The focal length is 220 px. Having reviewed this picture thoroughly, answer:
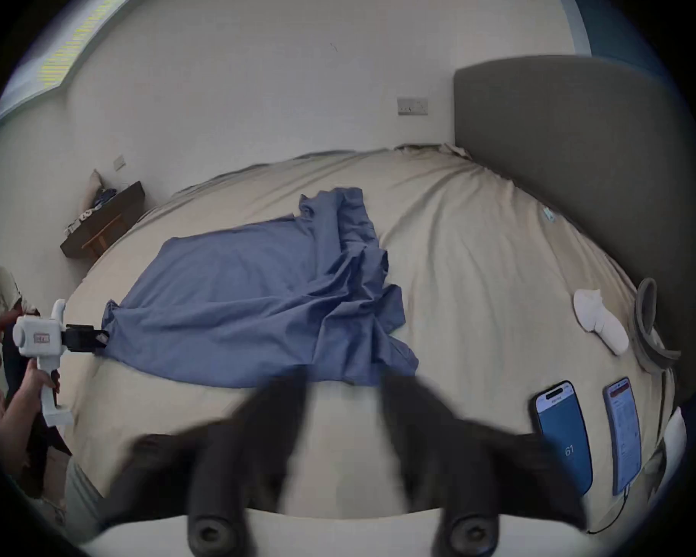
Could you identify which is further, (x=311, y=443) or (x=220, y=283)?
(x=220, y=283)

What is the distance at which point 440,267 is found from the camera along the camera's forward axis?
31.2cm

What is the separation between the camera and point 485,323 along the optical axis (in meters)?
0.230

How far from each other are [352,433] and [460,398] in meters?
0.108

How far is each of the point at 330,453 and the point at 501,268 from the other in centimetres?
34.4

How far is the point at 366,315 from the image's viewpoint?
0.222 m

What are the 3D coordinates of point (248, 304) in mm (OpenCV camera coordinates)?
(-133, 35, 271)

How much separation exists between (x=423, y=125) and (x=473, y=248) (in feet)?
3.527

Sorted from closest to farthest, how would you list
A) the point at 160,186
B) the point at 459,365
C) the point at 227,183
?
the point at 459,365, the point at 227,183, the point at 160,186

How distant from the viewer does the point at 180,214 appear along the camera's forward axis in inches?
28.81

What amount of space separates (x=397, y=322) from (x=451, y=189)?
0.493m

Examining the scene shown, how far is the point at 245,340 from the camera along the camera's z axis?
240mm

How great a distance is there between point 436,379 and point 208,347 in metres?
0.282

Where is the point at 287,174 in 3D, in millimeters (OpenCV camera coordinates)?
(-259, -450, 849)

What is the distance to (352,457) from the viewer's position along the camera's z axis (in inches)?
5.79

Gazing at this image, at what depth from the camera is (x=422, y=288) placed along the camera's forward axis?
0.286m

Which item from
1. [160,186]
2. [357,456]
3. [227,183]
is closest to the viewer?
[357,456]

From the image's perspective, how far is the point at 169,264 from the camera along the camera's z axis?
431 millimetres

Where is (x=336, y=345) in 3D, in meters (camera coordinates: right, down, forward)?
(-0.011, 0.063, 0.198)

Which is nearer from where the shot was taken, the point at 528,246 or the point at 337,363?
the point at 337,363

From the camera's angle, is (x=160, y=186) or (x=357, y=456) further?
(x=160, y=186)

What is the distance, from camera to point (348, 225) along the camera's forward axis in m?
0.424

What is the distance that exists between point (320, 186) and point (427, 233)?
1.354 ft
